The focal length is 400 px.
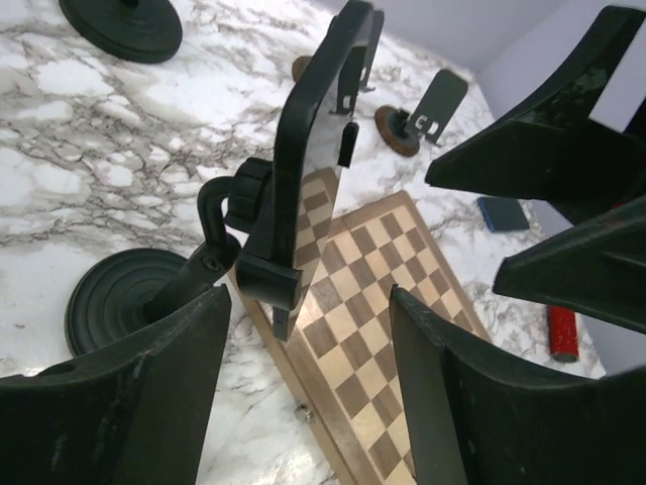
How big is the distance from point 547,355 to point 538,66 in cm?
62.6

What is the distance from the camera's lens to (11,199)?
0.932 feet

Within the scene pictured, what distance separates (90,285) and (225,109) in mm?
245

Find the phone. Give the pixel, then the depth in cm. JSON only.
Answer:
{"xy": [315, 121], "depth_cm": 9.5}

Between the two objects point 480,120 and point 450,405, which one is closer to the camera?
point 450,405

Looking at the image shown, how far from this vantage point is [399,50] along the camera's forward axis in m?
0.753

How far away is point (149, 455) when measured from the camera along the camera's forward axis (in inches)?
3.26

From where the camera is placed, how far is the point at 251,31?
0.515 meters

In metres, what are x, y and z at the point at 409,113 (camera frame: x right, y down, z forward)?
(0.133, -0.212, 0.626)

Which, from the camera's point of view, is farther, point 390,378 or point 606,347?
point 606,347

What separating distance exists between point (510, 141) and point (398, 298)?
12.7 cm

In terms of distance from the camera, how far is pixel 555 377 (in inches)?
2.66

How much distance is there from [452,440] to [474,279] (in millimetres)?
567

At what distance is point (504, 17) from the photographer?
2.652ft

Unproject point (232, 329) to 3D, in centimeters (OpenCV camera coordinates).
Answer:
(-8.2, 7.2, 34.6)

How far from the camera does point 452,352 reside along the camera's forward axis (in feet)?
0.277

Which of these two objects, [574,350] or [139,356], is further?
[574,350]

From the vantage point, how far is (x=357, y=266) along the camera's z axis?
431 millimetres
